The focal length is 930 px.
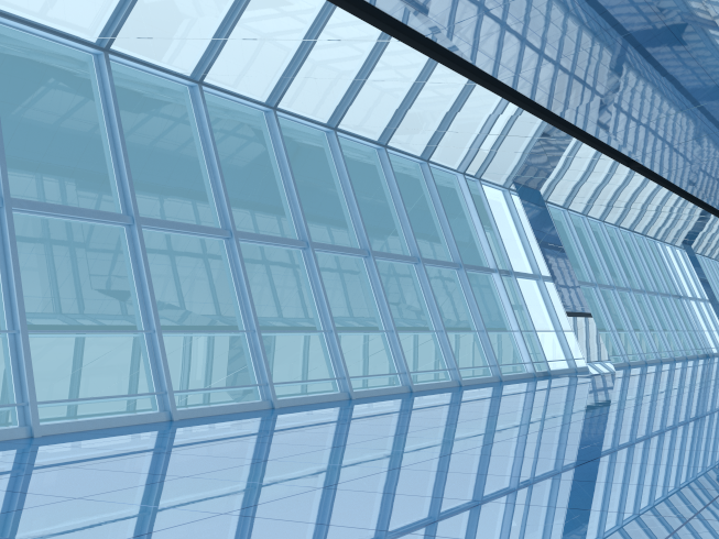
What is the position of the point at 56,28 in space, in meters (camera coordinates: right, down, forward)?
(-3.59, -2.79, 10.54)

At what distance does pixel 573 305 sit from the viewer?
22268 mm

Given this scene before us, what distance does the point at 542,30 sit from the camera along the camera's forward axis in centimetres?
920

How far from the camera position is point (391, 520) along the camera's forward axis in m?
4.88

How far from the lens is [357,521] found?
4.85 meters

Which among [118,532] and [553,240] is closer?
[118,532]

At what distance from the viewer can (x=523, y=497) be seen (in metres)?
5.55

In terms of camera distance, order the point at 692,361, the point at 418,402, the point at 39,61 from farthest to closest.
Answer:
1. the point at 39,61
2. the point at 692,361
3. the point at 418,402

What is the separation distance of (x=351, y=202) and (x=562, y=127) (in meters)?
4.59

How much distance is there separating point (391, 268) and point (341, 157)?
22.7 metres

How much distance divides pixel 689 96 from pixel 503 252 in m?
9.80

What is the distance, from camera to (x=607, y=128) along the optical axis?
13.5m

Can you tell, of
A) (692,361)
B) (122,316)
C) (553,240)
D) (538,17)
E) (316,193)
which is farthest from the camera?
(122,316)

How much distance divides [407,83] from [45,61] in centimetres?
4525

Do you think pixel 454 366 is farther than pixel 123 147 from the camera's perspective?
Yes

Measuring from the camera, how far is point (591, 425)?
389 inches

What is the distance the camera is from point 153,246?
46121mm

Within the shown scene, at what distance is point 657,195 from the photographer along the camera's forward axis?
20.8 meters

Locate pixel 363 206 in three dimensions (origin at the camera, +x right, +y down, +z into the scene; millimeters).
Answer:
(187, -2749, 40969)

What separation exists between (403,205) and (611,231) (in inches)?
1568

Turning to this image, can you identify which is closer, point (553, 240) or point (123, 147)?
point (123, 147)

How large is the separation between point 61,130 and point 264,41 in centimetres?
4365

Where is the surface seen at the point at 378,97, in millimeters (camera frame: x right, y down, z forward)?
(267, -2294, 12508)
